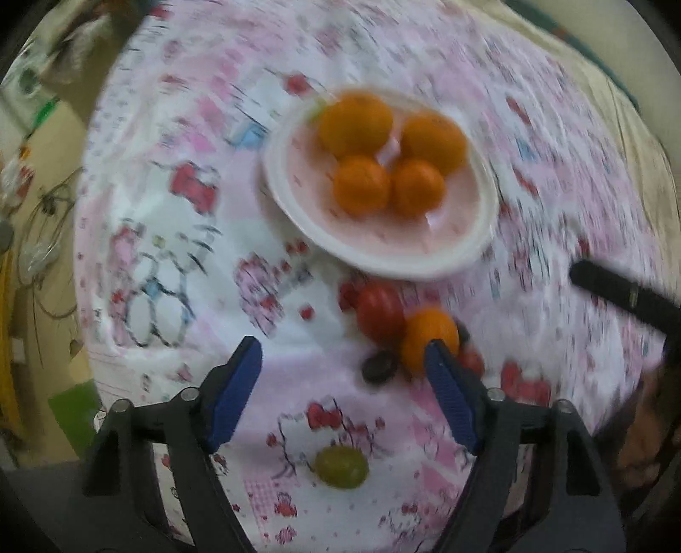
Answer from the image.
[INFO] viewer distance to the spot at (287, 75): 219 mm
[INFO] depth to the spot at (319, 461): 126 mm
[INFO] farther item, the spot at (248, 198) vs the spot at (524, 169): the spot at (524, 169)
[INFO] depth to the spot at (150, 225): 145 mm
[INFO] the spot at (559, 287) depth (from camera): 200 mm
[INFO] the spot at (560, 234) depth: 233 mm
